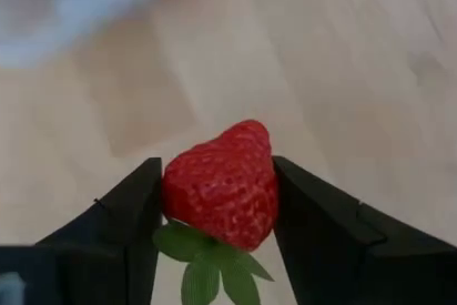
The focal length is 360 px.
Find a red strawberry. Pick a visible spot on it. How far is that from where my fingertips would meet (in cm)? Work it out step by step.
Where the fingertips would meet: at (215, 172), depth ≈ 10.9 cm
Red strawberry: at (219, 182), depth ≈ 8.5 cm
Ahead = object depth − fingertip depth = 8.5 − 10.9 = -2.4 cm
Right of the fingertips ≈ -0.1 cm
Down from the fingertips ≈ -0.2 cm
Distance = √(ahead² + right² + down²) = √((-2.4)² + (-0.1)² + (-0.2)²) = 2.4 cm
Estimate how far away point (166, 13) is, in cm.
17.3
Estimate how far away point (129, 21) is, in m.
0.178
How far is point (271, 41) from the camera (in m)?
0.162
